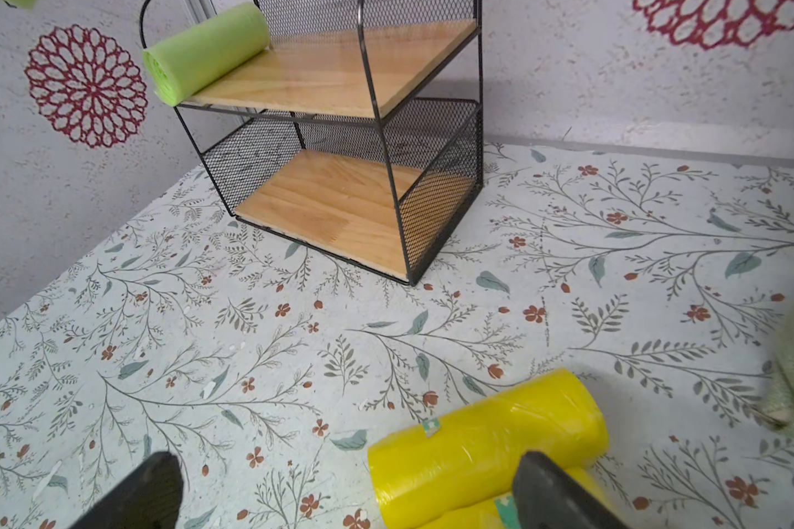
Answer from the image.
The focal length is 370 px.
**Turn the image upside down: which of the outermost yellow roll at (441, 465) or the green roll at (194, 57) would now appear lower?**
The green roll

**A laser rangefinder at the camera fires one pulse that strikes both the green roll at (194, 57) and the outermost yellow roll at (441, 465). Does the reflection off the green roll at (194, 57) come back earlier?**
No

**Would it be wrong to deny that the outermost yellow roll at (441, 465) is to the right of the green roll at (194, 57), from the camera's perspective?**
Yes

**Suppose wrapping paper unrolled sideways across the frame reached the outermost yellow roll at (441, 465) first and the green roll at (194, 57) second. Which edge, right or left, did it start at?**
Right

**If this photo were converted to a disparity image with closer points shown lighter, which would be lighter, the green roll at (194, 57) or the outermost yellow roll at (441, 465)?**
The outermost yellow roll

